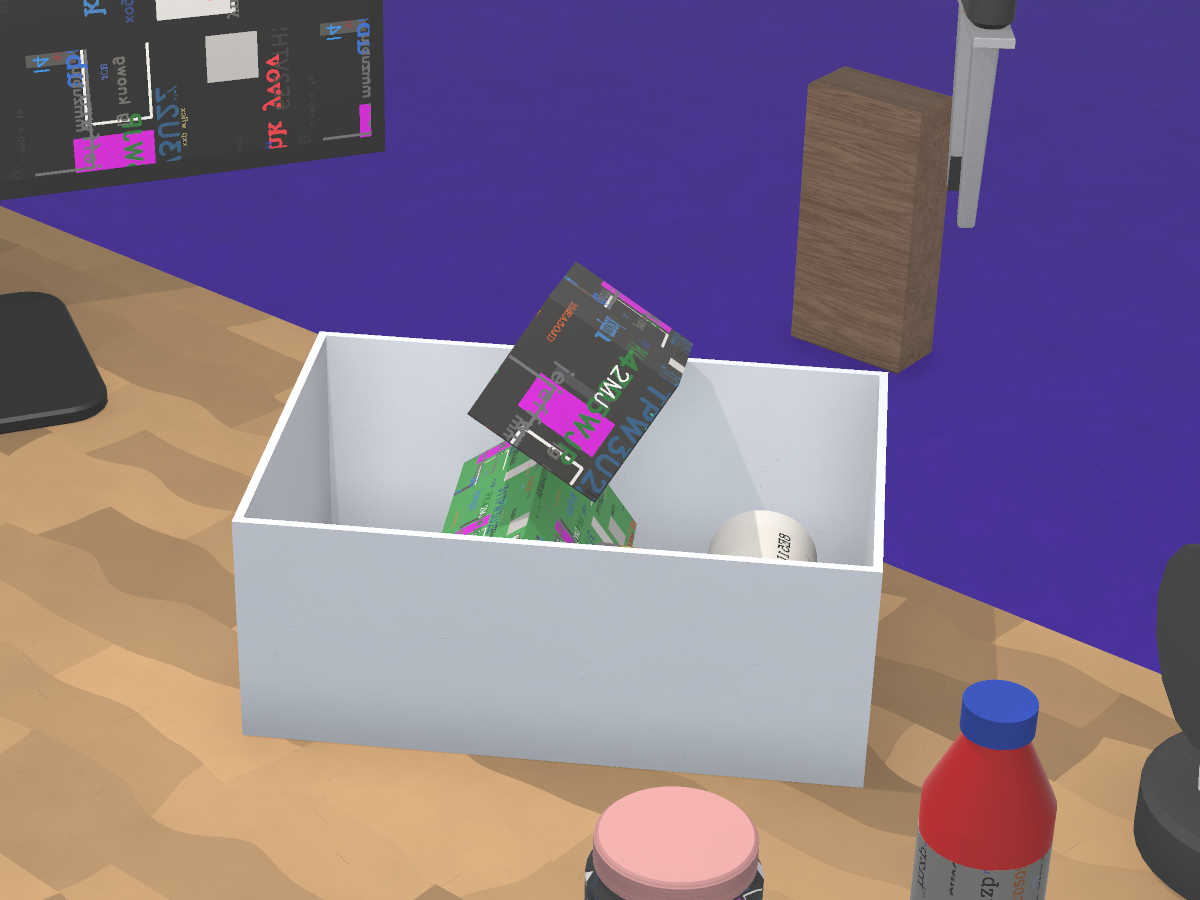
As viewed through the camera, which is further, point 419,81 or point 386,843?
point 419,81

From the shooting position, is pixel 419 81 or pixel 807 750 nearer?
pixel 807 750

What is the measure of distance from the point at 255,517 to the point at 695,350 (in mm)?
2130

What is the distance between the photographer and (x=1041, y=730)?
1276 millimetres

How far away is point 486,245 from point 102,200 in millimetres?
566

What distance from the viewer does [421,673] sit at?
122.8cm

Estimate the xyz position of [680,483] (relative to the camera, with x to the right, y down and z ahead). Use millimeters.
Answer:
(43, 18, 1388)

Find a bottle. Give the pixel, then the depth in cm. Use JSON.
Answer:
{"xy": [987, 805], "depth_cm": 102.2}

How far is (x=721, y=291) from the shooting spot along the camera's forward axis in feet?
11.45

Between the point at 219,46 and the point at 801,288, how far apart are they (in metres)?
1.86

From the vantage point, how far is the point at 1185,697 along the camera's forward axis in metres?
1.15

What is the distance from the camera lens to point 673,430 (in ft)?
4.50

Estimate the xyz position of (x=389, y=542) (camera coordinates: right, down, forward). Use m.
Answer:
(-0.097, 0.043, 1.194)

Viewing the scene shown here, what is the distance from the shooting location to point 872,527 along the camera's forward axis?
1.25 meters

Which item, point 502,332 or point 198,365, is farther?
point 502,332

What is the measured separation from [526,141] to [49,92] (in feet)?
8.03

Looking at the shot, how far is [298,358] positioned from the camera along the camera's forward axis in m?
1.61

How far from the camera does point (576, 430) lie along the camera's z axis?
1221 millimetres
